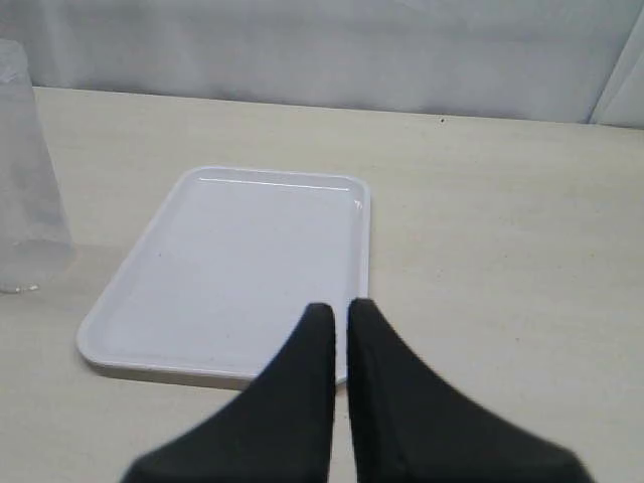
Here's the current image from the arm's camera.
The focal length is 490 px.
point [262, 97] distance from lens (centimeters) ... 72
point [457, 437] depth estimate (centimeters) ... 6
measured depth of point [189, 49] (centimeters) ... 69
